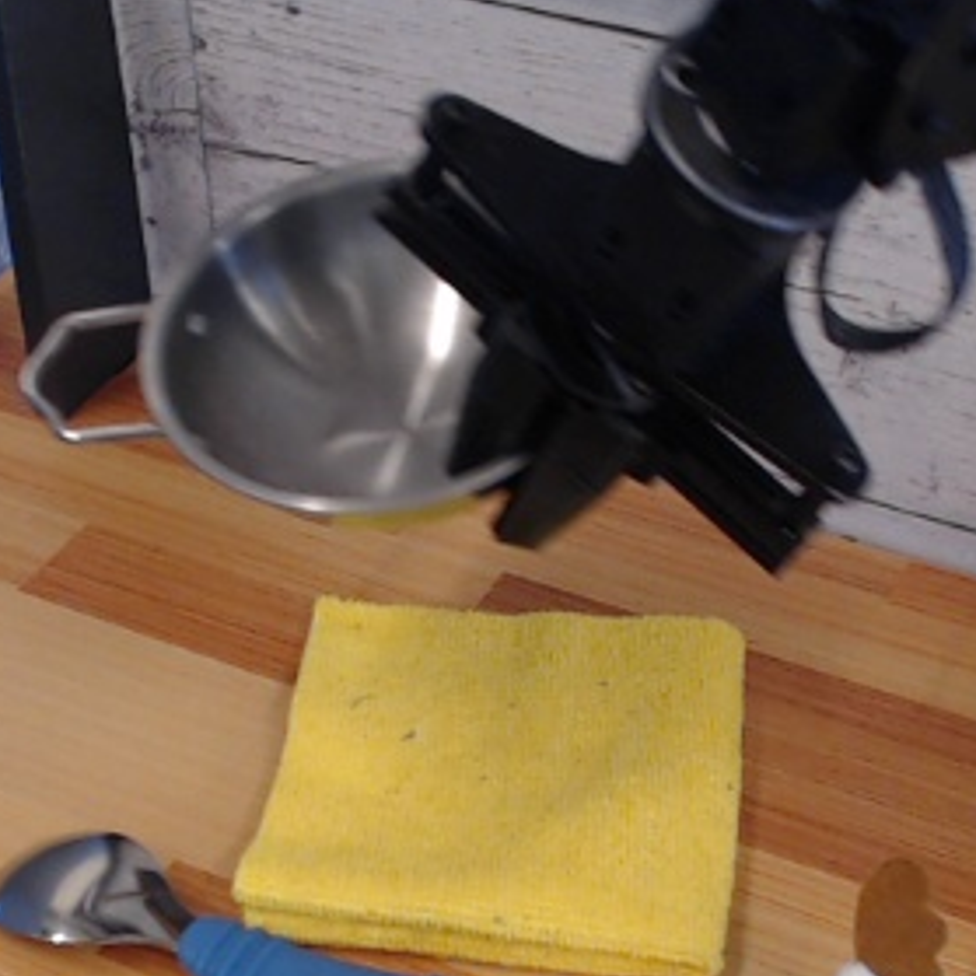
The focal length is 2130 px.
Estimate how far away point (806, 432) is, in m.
0.382
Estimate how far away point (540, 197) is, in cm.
38.2
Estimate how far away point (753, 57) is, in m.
0.327
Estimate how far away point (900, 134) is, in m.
0.322
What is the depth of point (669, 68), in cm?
34.2
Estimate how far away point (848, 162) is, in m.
0.341
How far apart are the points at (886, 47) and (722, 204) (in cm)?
3.7
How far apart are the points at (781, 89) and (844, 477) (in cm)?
7.8
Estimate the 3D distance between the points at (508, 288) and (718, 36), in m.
0.076
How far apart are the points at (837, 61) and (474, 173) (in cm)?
8.6
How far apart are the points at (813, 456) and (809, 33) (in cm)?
8.4
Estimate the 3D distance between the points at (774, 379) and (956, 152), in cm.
5.9
